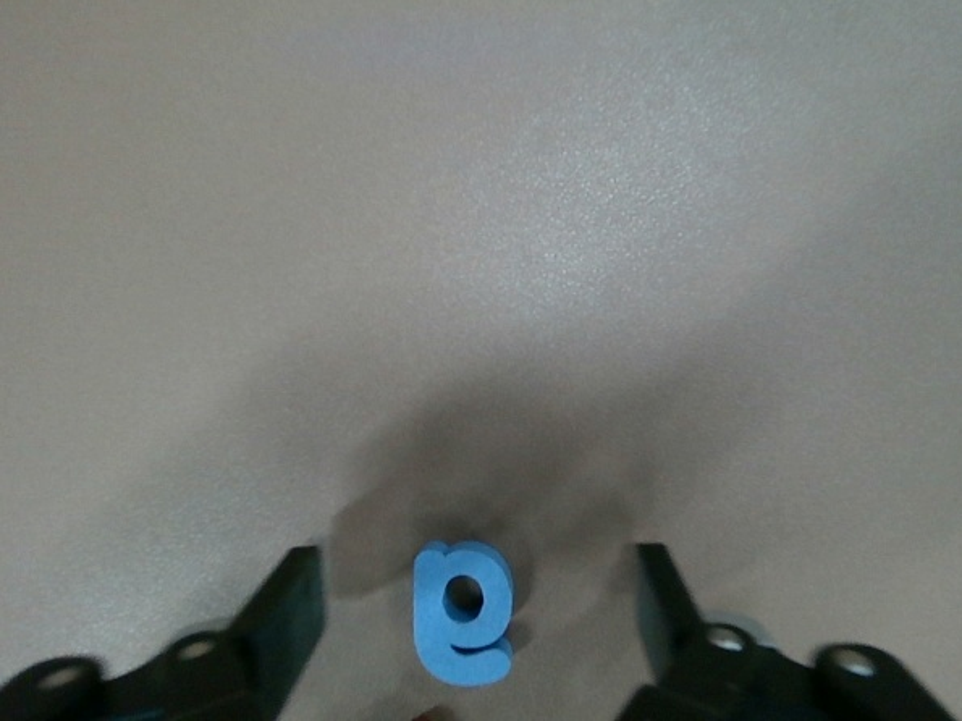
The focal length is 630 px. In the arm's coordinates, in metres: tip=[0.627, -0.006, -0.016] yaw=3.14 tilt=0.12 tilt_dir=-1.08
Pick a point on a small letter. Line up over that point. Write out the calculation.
Small letter: pixel (464, 611)
Spot straight below the gripper: (479, 563)
Error right in the image ≈ -0.003 m
Error up in the image ≈ -0.009 m
Image right, in the arm's axes = (cos(yaw), sin(yaw)) = (cos(3.14), sin(3.14)) = (-1.000, 0.002)
Image up, in the arm's axes = (-sin(yaw), cos(yaw)) = (-0.002, -1.000)
Move = error right · image right + error up · image up = -0.003 · (-1.000, 0.002) + (-0.009) · (-0.002, -1.000) = (0.003, 0.009) m
Target = tip + move = (0.627, -0.006) + (0.003, 0.009) = (0.630, 0.003) m
Distance to move = √(0.003² + 0.009²) = 0.009 m
Lined up before the move (within 0.02 m)? 0.009 < 0.02, so yes
